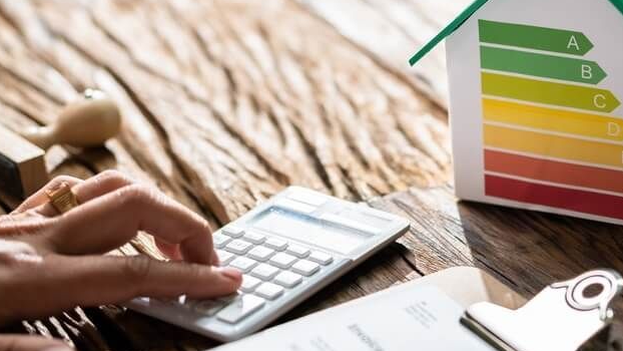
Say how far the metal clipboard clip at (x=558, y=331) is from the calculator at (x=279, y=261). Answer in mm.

~154 mm

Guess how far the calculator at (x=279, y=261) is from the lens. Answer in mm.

~884 mm

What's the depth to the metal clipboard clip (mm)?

~821 mm

